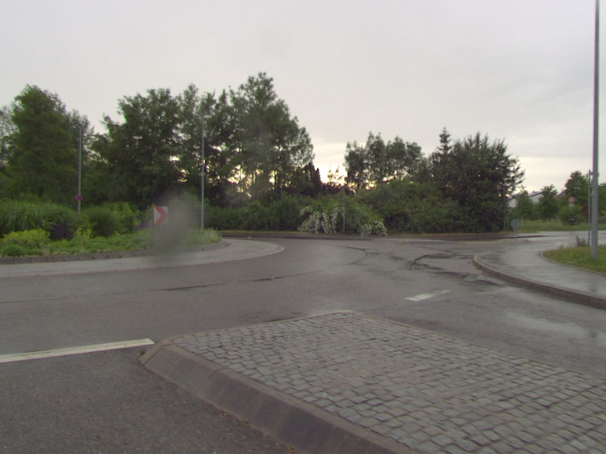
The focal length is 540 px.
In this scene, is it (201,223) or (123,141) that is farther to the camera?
(123,141)

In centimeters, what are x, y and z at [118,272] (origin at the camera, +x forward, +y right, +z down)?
(1191, -397, 96)

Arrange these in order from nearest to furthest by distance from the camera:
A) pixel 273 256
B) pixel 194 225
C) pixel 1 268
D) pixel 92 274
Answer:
pixel 92 274 → pixel 1 268 → pixel 273 256 → pixel 194 225

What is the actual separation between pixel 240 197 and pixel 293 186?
435 cm

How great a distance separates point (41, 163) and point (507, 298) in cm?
4655

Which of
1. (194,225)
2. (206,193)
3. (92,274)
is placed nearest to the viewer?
(92,274)

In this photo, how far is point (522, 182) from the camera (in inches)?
1685

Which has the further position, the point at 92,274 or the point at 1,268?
the point at 1,268

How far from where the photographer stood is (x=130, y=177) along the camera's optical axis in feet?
140

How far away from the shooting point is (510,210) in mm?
41803

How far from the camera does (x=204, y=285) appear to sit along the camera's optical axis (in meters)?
10.5

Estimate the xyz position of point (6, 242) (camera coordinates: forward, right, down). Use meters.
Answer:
(14.54, -7.74, 0.38)

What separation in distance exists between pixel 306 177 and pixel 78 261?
3086cm

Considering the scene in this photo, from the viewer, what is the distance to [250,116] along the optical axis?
4186 cm

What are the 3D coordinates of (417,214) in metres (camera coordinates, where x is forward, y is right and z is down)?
(39.53, 8.45, -0.89)

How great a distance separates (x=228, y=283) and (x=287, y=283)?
1167 mm

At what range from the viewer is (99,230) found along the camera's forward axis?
17718 millimetres

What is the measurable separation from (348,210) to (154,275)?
25531 mm

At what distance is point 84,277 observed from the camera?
11217mm

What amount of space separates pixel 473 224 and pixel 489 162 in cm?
532

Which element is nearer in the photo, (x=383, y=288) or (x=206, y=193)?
(x=383, y=288)

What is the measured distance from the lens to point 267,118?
138 ft

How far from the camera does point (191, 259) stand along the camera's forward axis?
14.7 m
